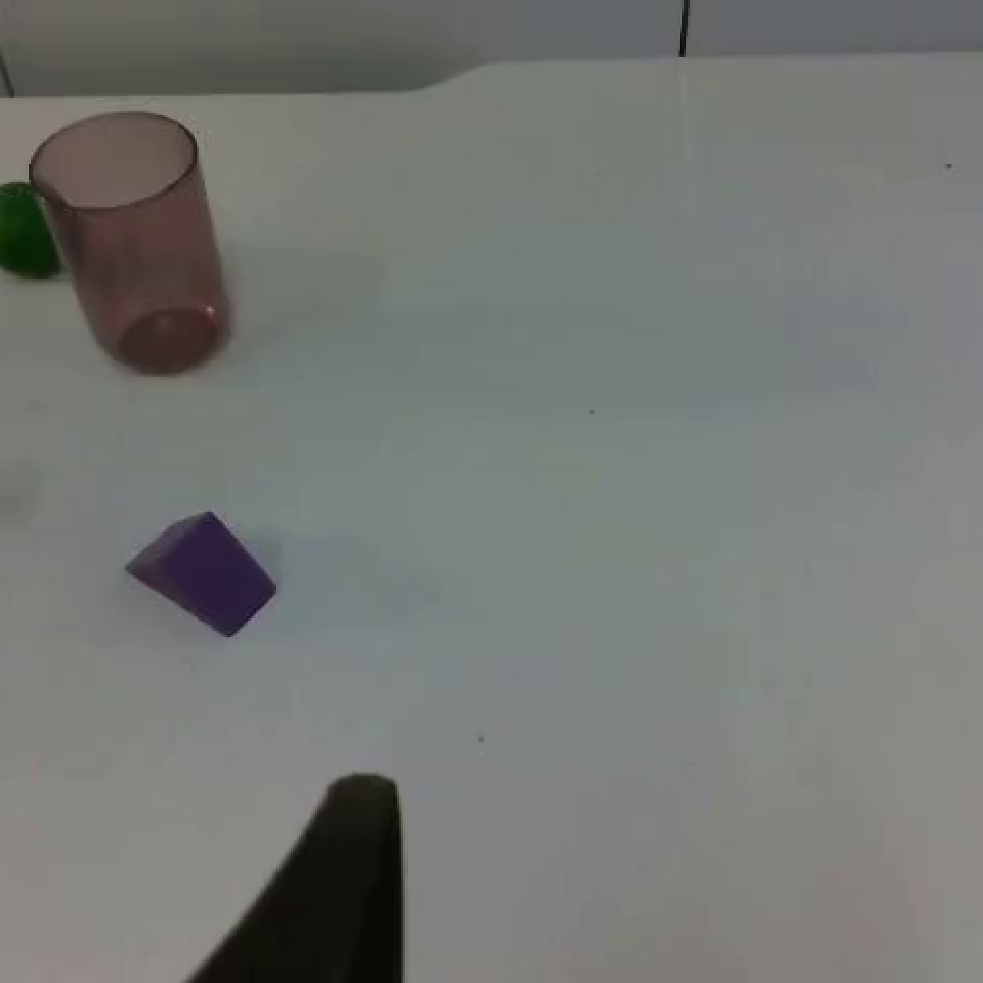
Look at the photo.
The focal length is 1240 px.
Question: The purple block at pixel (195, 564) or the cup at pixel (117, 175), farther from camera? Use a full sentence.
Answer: Comparing the purple block at pixel (195, 564) with the cup at pixel (117, 175), the object at greater depth is the cup.

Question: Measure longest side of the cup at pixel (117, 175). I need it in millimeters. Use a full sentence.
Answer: The longest measurement of the cup at pixel (117, 175) is around 111 millimeters.

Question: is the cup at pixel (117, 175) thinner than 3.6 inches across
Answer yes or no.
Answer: Yes

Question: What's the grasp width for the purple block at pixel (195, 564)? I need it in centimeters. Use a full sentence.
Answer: For the purple block at pixel (195, 564), the width is 3.2 centimeters.

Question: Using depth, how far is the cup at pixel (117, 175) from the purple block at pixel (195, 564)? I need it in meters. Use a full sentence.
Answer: The direct distance between the cup at pixel (117, 175) and the purple block at pixel (195, 564) works out to 0.192 meters.

